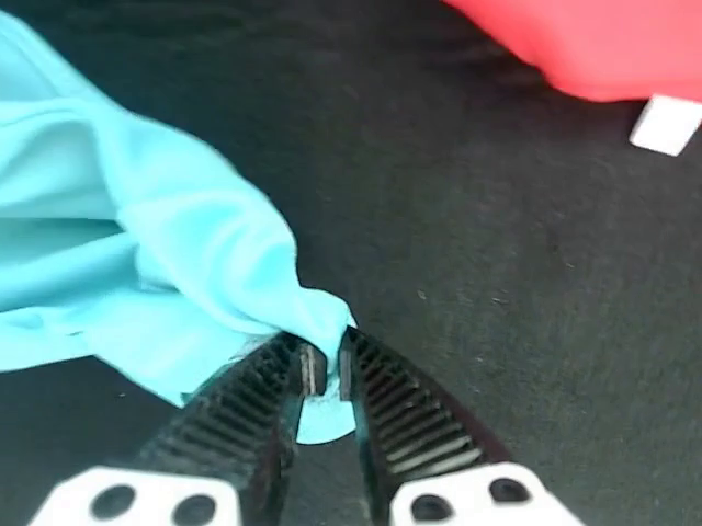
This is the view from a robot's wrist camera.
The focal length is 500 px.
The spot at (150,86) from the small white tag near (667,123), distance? approx 16.2 centimeters
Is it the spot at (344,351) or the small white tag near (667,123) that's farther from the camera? The small white tag near (667,123), by depth.
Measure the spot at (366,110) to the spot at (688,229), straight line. Estimated: 11.6 centimeters.
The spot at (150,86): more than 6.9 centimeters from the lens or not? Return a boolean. True
